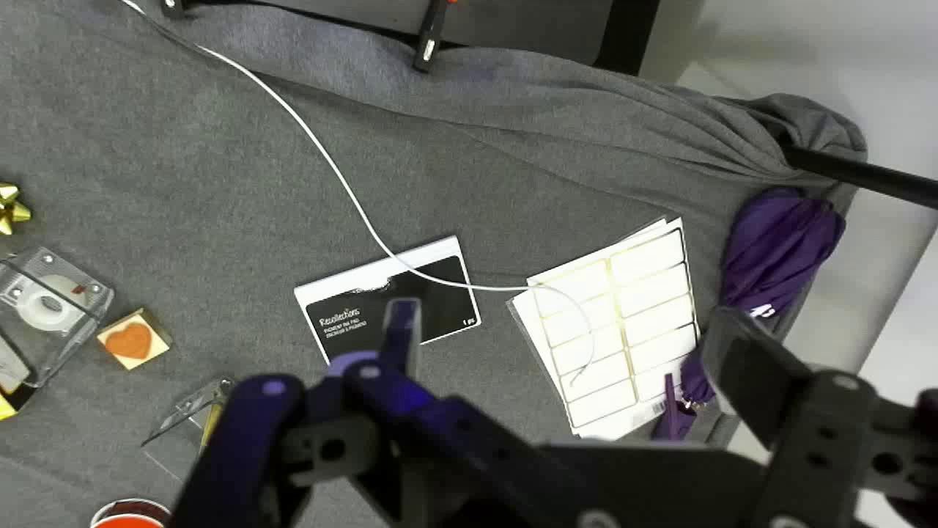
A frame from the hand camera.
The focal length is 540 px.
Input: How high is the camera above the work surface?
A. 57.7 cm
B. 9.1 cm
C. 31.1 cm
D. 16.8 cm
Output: A
